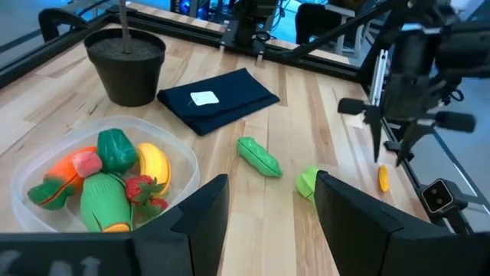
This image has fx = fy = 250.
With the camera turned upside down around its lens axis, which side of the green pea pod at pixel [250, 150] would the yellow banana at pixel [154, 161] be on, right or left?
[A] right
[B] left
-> A
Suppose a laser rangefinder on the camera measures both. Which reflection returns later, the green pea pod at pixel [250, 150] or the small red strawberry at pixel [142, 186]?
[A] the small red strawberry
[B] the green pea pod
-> B
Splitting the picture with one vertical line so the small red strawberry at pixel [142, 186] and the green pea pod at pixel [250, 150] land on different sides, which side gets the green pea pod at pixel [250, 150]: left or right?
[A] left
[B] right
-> B
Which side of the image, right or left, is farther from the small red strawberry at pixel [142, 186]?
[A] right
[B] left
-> A
